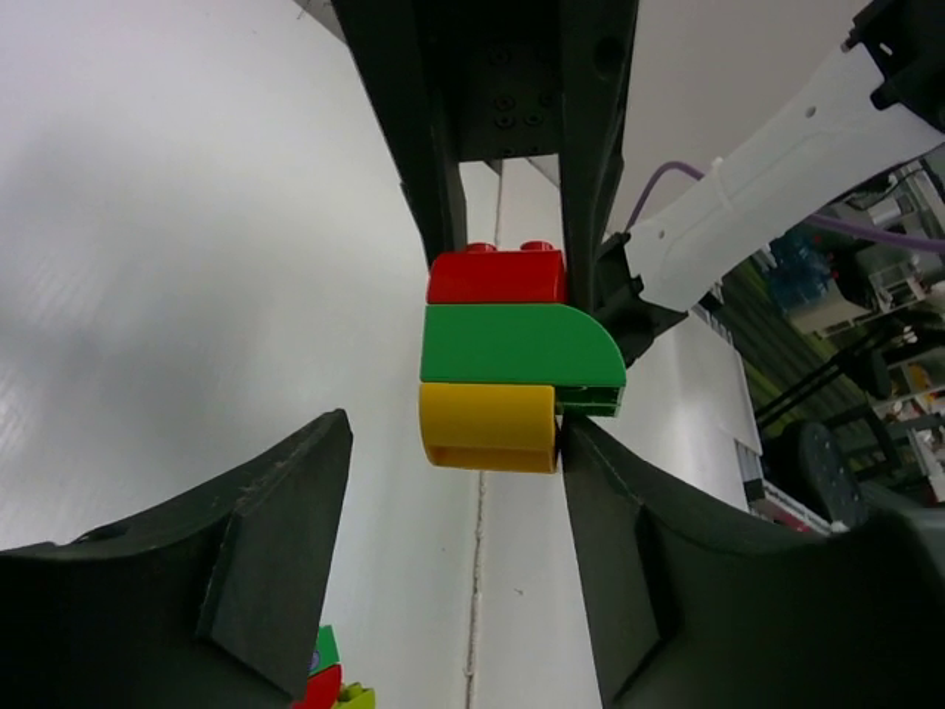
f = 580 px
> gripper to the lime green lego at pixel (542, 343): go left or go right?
Right
